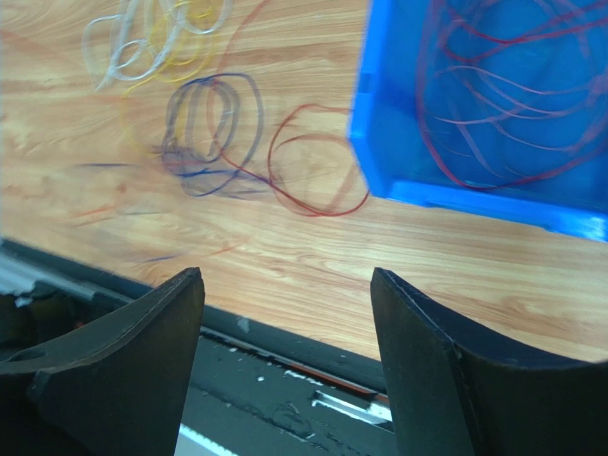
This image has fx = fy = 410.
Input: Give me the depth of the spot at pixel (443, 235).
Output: 326 mm
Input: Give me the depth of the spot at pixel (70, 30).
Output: 554 mm
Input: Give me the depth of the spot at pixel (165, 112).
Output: 470 mm
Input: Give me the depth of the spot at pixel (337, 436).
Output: 381 mm
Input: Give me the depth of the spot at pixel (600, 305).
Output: 279 mm
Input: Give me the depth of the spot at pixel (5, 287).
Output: 697 mm
